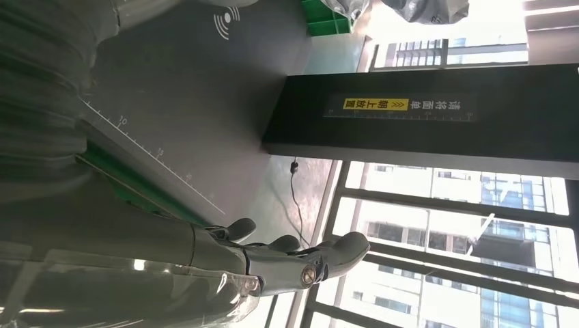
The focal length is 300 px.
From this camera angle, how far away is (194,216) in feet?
1.136

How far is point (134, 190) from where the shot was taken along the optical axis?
272mm
